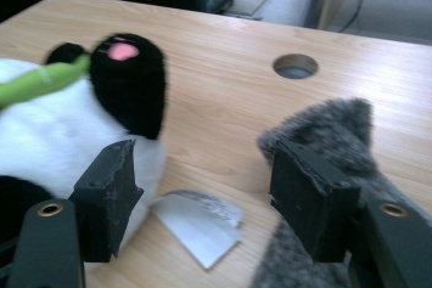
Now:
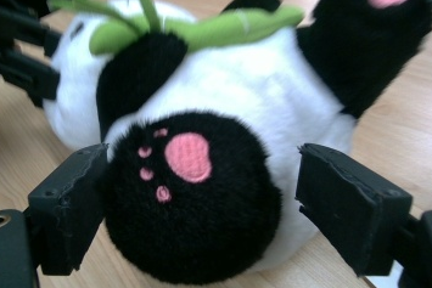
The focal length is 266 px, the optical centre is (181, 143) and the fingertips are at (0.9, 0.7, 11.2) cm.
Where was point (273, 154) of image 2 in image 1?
[55, 182]
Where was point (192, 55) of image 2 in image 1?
[1, 112]
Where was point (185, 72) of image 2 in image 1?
out of view
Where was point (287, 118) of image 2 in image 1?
[69, 151]
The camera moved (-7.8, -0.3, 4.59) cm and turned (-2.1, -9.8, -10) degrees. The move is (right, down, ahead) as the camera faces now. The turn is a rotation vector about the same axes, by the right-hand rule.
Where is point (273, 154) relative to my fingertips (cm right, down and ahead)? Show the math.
Match in image 1: (55, 182)
Lens distortion: small
Corrected for the turn = (55, 182) rotated by (2.1, 9.8, 10) degrees = (104, 153)
Disparity in x = 104 - 273 = -169 px
Pixels from centre = 104 - 181 = -77 px
Depth = (focal length · move right - pixels from centre · move ahead) / disparity = (266 · (-7.8) - (-77) · 4.59) / (-169) = (-2074.8 - (-353.43)) / (-169) = -1721.37 / (-169) = 10.2 cm
Right of the camera = (x - centre x) · depth / focal length = (273 - 181) · 10.2 / 266 = 3.5 cm
Down from the camera = (y - centre y) · depth / focal length = (154 - 143) · 10.2 / 266 = 0.4 cm
Offset = (right, down, depth) - fingertips = (3.5, 0.4, 10.2) - (0.9, 0.7, 11.2) = (2.6, -0.3, -1.0) cm
Is that point where the fingertips would close? maybe
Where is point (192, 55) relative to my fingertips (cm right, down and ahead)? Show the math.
Match in image 1: (1, 112)
Lens distortion: small
Corrected for the turn = (1, 112) rotated by (2.1, 9.8, 10) degrees = (68, 81)
Disparity in x = 68 - 192 = -124 px
Pixels from centre = 68 - 181 = -113 px
Depth = (focal length · move right - pixels from centre · move ahead) / disparity = (266 · (-7.8) - (-113) · 4.59) / (-124) = (-2074.8 - (-518.67)) / (-124) = -1556.13 / (-124) = 12.5 cm
Right of the camera = (x - centre x) · depth / focal length = (192 - 181) · 12.5 / 266 = 0.5 cm
Down from the camera = (y - centre y) · depth / focal length = (55 - 143) · 12.5 / 266 = -4.1 cm
Offset = (right, down, depth) - fingertips = (0.5, -4.1, 12.5) - (0.9, 0.7, 11.2) = (-0.4, -4.8, 1.3) cm
Is that point where the fingertips would close? no
